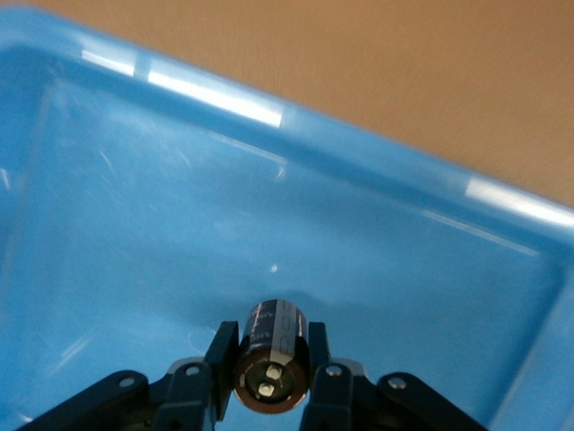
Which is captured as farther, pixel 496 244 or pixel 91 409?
pixel 496 244

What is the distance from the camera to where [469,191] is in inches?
6.15

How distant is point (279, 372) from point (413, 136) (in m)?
0.126

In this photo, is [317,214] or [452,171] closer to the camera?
[452,171]

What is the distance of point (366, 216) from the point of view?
0.186 meters

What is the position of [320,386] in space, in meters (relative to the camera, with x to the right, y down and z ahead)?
(0.010, 0.052, 0.109)

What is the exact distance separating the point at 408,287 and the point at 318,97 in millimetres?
109

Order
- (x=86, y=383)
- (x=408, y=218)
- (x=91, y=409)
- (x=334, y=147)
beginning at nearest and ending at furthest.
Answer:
(x=91, y=409)
(x=334, y=147)
(x=408, y=218)
(x=86, y=383)

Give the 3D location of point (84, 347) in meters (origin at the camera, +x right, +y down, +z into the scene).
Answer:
(-0.114, 0.075, 0.205)

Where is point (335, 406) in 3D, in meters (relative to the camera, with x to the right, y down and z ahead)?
(0.012, 0.049, 0.092)

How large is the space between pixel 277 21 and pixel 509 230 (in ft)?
0.495

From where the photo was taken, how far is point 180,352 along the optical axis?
203 mm

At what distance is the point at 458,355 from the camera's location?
0.198 meters

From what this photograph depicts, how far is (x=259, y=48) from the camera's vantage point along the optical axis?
0.174m

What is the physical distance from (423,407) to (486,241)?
11.7 centimetres

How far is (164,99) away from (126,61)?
0.068 feet

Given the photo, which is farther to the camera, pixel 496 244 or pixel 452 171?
pixel 496 244

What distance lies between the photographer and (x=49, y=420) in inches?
3.68

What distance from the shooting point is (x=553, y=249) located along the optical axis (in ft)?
0.579

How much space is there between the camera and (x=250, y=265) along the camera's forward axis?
19.3 cm

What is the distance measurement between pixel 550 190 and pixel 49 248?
26.4cm

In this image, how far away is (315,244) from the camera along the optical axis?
0.189 metres

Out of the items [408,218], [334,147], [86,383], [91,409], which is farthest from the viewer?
[86,383]
